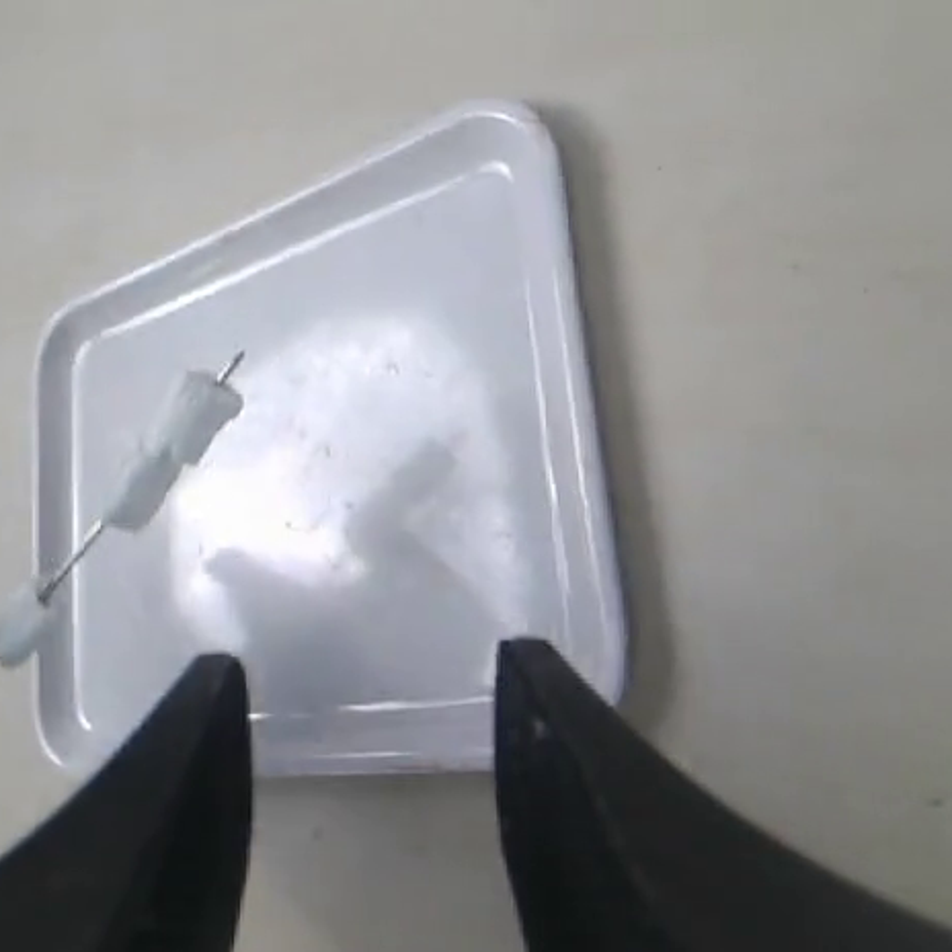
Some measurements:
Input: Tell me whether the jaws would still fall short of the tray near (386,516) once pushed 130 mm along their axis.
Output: Yes.
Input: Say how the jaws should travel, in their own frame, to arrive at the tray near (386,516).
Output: 9 mm right; 61 mm down; 199 mm forward.
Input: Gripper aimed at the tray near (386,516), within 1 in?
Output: No.
